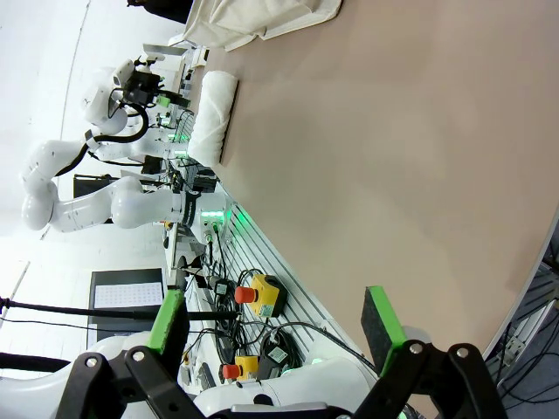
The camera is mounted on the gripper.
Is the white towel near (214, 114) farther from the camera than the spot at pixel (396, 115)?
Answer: yes
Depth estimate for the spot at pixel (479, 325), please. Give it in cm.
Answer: 16.9 cm, roughly.
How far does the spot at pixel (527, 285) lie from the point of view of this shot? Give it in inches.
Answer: About 5.8 in.
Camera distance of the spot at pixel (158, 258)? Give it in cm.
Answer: That's 428.4 cm.
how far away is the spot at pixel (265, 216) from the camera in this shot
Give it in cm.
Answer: Somewhere near 47.5 cm.
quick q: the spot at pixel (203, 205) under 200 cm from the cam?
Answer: yes
